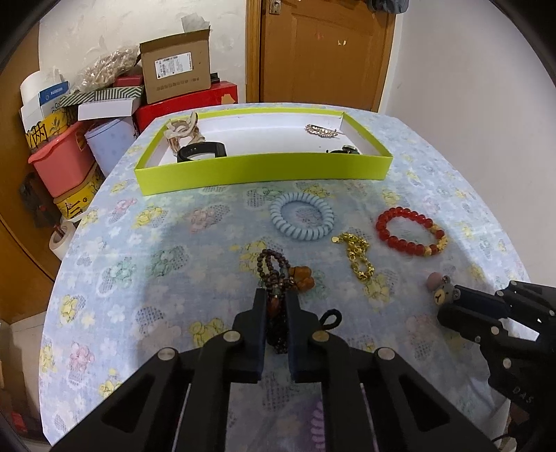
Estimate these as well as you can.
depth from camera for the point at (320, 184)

8.3 in

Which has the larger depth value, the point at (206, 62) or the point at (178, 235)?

the point at (206, 62)

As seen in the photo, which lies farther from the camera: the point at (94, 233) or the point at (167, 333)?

the point at (94, 233)

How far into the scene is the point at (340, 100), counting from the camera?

39.2 in

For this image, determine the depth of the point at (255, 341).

3.0 in

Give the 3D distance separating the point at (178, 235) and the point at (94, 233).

4.1 in

